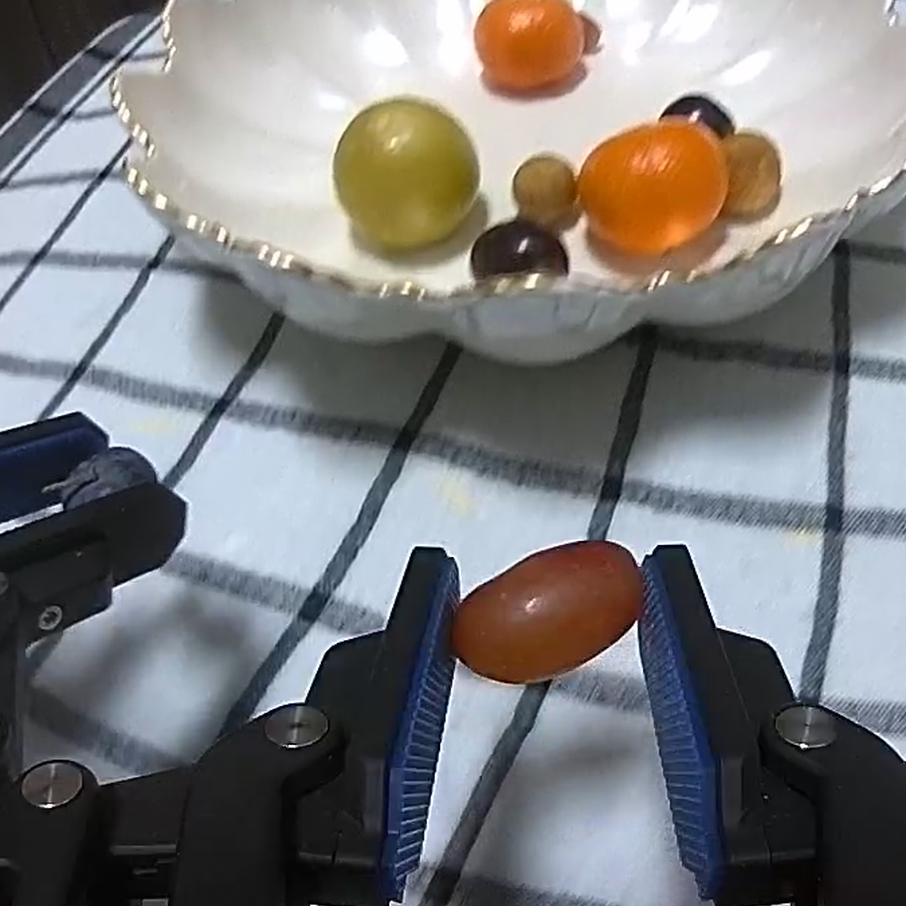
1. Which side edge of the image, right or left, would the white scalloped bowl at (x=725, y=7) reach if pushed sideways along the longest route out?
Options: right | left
left
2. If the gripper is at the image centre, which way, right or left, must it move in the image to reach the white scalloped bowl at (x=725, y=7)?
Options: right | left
right
